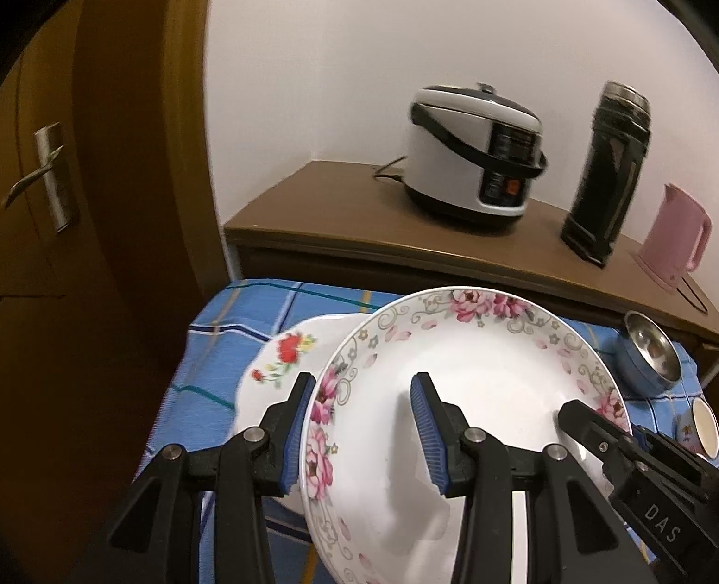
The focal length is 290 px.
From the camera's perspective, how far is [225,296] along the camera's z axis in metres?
0.326

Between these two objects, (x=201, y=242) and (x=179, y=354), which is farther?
(x=179, y=354)

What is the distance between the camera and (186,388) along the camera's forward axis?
0.217 metres

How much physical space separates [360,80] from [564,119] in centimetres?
50.9

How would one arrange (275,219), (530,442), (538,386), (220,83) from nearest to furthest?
(530,442), (538,386), (220,83), (275,219)

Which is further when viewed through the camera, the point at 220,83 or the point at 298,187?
the point at 298,187

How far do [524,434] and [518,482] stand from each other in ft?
0.233

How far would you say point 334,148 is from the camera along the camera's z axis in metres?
0.644

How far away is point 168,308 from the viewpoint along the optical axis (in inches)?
14.34

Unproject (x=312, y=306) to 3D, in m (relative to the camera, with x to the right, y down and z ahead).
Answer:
(-0.051, 0.015, 0.305)

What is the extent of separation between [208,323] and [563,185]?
0.830 metres

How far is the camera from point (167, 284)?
0.331 m

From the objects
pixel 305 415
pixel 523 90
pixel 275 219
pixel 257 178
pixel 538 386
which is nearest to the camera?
pixel 305 415

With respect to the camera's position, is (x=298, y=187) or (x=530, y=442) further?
(x=298, y=187)

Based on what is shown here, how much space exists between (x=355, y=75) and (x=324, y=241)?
1.559 feet

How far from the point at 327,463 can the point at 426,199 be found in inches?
14.66

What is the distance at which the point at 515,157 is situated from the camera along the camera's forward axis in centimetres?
31.2

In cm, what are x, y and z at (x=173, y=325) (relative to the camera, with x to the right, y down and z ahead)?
(-30.1, 5.1, 38.8)

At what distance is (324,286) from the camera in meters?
0.339

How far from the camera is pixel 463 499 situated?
0.095m

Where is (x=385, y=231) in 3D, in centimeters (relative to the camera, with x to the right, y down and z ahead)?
(3.3, -7.8, 36.4)

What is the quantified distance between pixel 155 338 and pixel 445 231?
534 mm

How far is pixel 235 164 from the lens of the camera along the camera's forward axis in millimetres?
346
